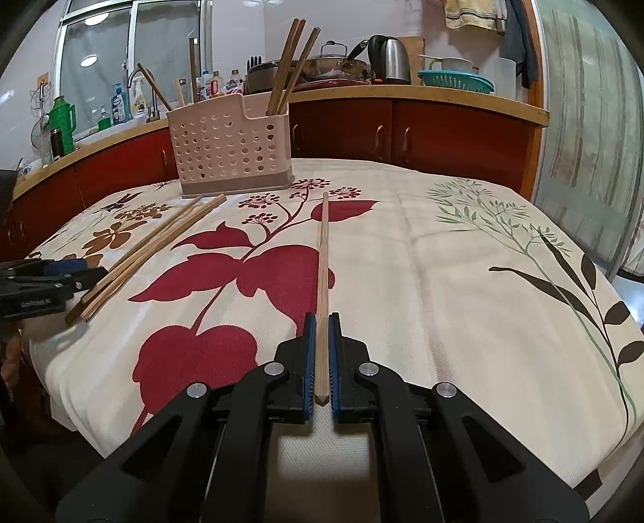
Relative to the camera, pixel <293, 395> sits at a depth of 7.1 centimeters.
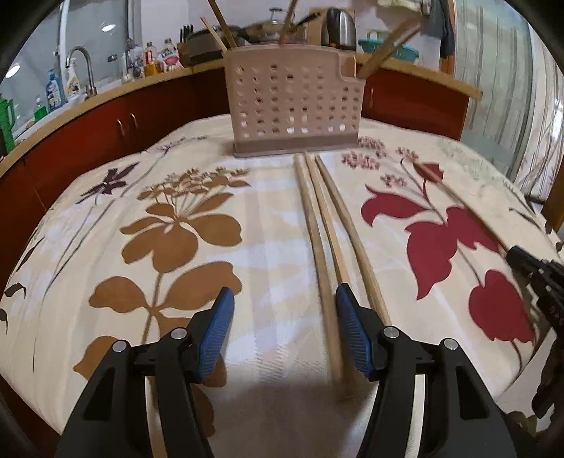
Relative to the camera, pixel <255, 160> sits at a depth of 26.3 centimeters.
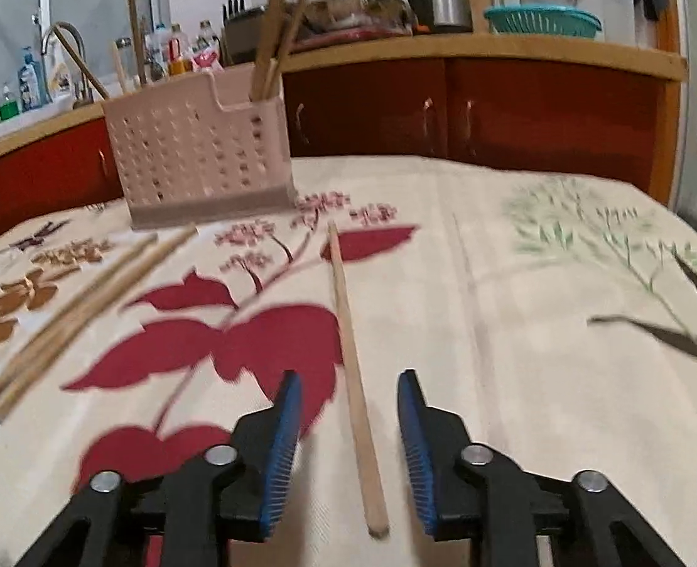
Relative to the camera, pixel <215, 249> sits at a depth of 30.0 centimeters.
